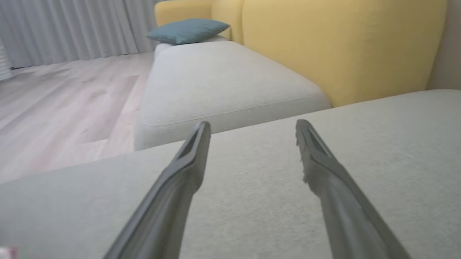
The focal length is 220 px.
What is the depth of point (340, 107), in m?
0.466
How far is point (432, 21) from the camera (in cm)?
58.1
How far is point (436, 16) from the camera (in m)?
0.580
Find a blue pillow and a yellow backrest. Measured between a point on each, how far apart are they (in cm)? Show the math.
Blue pillow: at (187, 30), depth ≈ 155.0 cm
Yellow backrest: at (341, 28), depth ≈ 61.3 cm
Gap across the image ≈ 79.1 cm
Depth gap = 155.0 - 61.3 = 93.7 cm
Total distance = sqrt(gap across the image^2 + depth gap^2) = sqrt(79.1^2 + 93.7^2) = 122.6 cm
